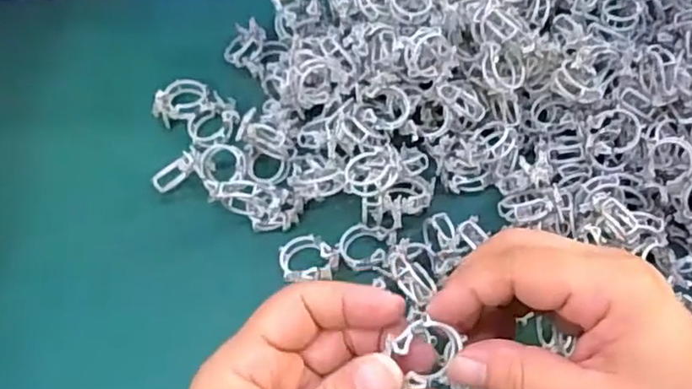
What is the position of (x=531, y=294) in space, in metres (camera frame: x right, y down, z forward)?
(0.065, 0.035, 0.206)

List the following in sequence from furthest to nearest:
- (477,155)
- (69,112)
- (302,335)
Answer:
1. (69,112)
2. (477,155)
3. (302,335)

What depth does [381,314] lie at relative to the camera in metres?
0.24

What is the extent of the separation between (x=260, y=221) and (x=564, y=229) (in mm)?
162

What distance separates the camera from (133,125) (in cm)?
41.4

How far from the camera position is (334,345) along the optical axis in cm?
24.7

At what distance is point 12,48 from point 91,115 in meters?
0.08

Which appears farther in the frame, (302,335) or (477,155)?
(477,155)

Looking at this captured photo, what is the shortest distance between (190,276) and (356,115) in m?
0.12

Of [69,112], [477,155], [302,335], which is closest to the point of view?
[302,335]

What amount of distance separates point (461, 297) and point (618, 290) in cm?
5.5

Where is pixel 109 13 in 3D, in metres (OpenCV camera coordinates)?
(-0.155, -0.125, 0.466)

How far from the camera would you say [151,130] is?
0.41 metres

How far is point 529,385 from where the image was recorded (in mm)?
208

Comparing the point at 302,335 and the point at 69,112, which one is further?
the point at 69,112

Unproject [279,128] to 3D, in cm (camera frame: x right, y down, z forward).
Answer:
(-3.4, -3.7, 36.3)

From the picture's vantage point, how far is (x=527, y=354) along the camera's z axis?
0.700ft

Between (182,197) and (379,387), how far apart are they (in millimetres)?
206

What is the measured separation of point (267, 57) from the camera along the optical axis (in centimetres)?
41.2

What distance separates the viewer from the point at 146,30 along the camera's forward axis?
0.45 metres

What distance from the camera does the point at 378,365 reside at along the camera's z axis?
0.21m

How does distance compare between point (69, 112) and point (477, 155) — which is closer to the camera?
point (477, 155)

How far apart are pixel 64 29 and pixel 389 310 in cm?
33.9
